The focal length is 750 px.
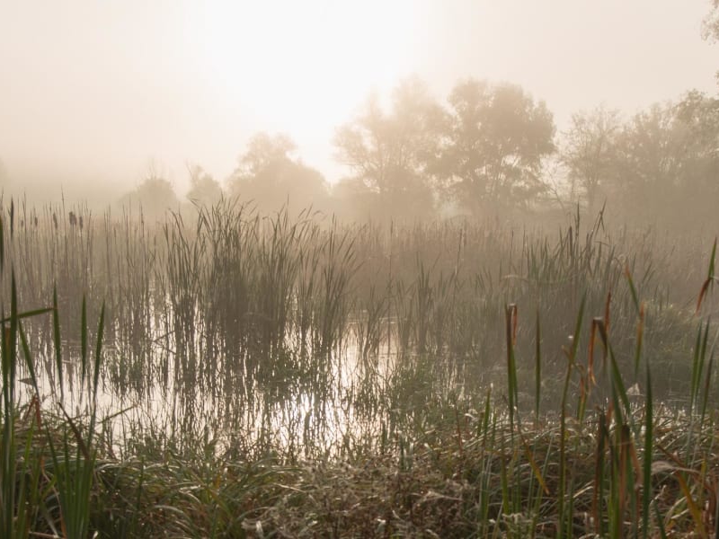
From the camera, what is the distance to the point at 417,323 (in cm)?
576

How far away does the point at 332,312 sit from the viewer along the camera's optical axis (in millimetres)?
4728

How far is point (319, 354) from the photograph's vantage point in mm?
4629

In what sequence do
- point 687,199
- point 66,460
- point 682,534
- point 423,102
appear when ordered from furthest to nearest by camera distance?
1. point 423,102
2. point 687,199
3. point 682,534
4. point 66,460

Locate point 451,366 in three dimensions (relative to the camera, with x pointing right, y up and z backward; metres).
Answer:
(0.61, -0.65, -5.00)

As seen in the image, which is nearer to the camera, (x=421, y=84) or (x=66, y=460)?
(x=66, y=460)

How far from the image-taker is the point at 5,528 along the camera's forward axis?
132 cm

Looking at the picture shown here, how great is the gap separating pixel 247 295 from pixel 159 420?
3.97ft

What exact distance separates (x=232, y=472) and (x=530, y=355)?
3139mm

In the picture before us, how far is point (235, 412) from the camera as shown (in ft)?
12.7

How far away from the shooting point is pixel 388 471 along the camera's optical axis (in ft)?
7.55

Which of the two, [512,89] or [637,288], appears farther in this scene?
[512,89]

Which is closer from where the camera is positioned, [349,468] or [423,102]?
[349,468]

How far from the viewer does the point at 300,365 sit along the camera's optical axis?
457 centimetres

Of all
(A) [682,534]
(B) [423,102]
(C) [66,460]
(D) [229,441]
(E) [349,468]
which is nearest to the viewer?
(C) [66,460]

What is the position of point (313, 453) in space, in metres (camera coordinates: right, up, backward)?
(-0.20, -0.79, -3.22)

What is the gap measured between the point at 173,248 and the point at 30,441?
400 cm

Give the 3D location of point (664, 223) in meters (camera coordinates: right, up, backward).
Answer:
(10.11, 1.54, -24.96)

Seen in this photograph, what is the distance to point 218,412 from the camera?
12.8 ft

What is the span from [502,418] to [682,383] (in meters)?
2.68

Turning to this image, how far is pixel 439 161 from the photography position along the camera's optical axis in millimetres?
28300

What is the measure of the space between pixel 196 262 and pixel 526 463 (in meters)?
2.79

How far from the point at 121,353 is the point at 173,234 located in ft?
2.76
